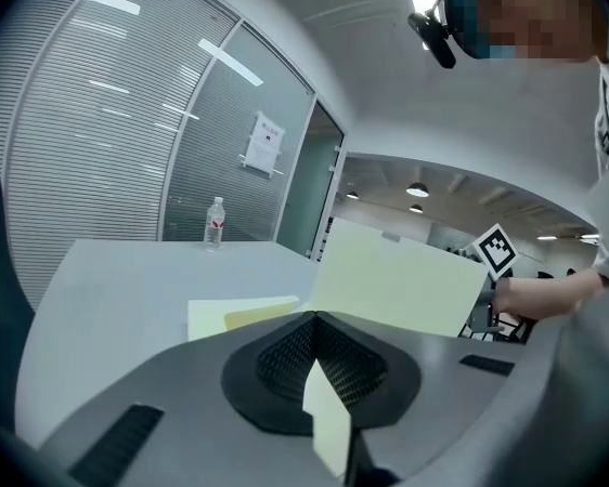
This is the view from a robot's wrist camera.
Operator: Say the depth of the spot at pixel (x=353, y=365). Answer in metres. Digits only.
Robot: 0.07
Operator: What's the distance to the spot at pixel (x=201, y=165) from the camera position? Answer in metres. Digits only.
Robot: 0.97
Operator: Assess if the spot at pixel (x=402, y=158) is at a larger distance from the camera than the spot at pixel (x=350, y=141). (yes/no)
Robot: No.
Operator: Work out how far the spot at pixel (x=167, y=264) is from the camera's viewpoint. Answer in metres. Digits only.
Robot: 0.44
